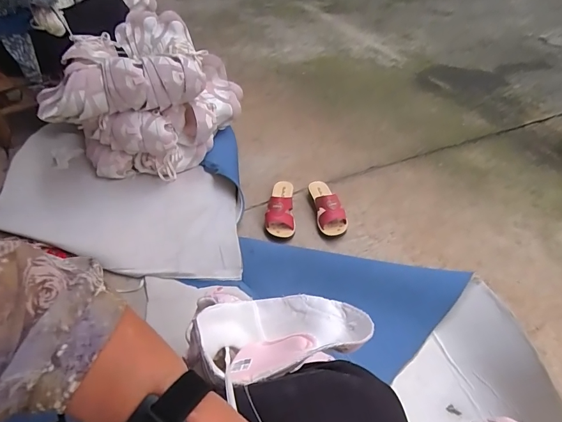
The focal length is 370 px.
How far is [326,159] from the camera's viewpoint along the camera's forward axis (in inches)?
53.08

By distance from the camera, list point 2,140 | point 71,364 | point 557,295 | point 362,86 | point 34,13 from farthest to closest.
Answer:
point 362,86
point 2,140
point 34,13
point 557,295
point 71,364

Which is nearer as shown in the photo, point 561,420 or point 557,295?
point 561,420

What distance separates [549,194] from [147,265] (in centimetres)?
126.8

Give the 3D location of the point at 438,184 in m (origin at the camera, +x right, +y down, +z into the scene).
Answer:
(0.512, -0.086, 1.211)

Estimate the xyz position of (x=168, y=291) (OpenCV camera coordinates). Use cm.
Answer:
(-28.2, 20.1, 93.6)

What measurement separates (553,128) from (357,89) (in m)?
0.817

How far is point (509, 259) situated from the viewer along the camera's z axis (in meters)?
1.016

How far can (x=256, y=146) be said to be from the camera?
4.474 ft

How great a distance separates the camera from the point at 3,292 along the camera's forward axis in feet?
0.751

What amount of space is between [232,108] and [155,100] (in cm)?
28.1

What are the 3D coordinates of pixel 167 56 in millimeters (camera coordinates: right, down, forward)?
(-315, -426, 1029)

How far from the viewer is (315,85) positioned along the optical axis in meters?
1.730

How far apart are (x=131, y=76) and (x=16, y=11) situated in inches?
17.80

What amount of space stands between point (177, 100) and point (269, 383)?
3.086 ft

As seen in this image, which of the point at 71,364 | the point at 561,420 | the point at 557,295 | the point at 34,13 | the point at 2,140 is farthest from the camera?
the point at 2,140

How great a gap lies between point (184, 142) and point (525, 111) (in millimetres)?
1443

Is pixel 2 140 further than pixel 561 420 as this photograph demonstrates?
Yes

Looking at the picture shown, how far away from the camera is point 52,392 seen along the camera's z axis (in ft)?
0.778

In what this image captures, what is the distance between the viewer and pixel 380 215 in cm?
112.6

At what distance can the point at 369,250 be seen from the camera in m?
1.038

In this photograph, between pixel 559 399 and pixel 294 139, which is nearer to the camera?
pixel 559 399

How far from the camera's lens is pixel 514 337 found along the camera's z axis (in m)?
0.774
